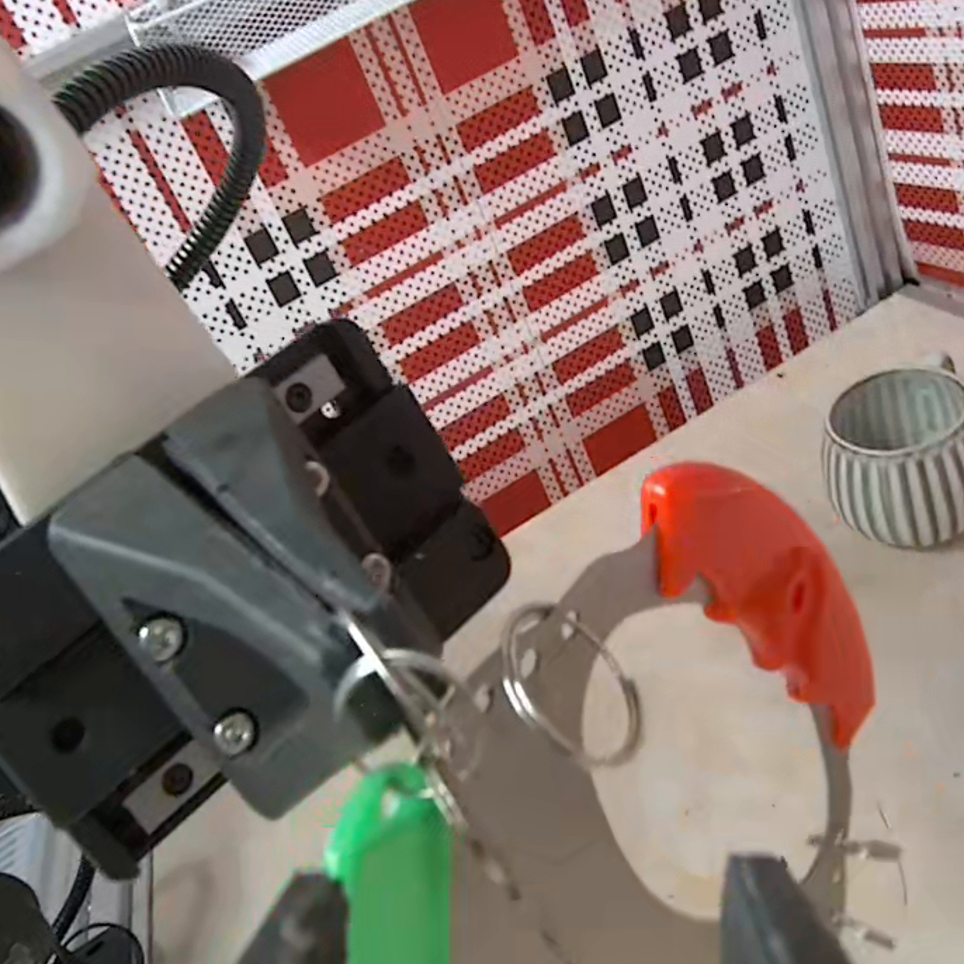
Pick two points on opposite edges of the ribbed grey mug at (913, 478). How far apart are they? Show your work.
Physical size ≈ 10.9 cm
Edge pixels: (885, 370), (931, 546)
Size in pixels = √((931 − 885)² + (546 − 370)²) = 182 px
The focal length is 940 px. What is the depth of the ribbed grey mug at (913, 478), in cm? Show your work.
Depth = focal length × physical size / size in pixels = 940 × 10.9 / 182 = 56.3 cm
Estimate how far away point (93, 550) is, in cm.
15.9
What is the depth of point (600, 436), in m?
0.86
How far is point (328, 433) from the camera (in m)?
0.21
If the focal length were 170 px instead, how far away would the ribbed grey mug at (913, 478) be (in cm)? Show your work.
Depth = focal length × physical size / size in pixels = 170 × 10.9 / 182 = 10.2 cm
